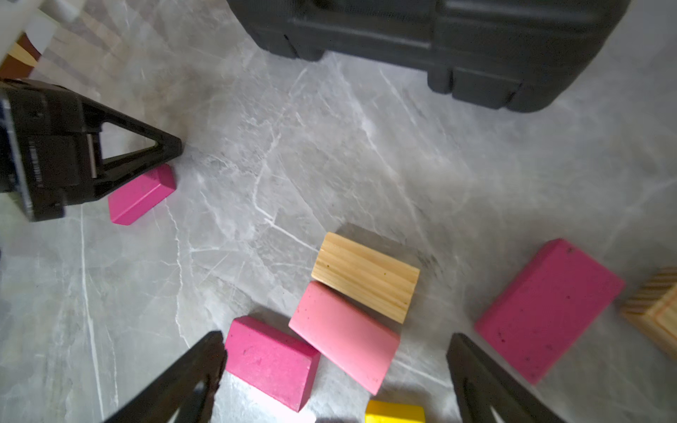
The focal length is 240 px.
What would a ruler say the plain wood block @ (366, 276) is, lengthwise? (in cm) about 6.0 cm
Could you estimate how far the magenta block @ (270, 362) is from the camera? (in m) about 0.147 m
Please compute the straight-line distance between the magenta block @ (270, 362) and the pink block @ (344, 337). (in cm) about 5.0 cm
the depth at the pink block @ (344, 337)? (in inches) about 5.4 in
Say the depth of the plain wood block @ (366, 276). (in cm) about 14.1 cm
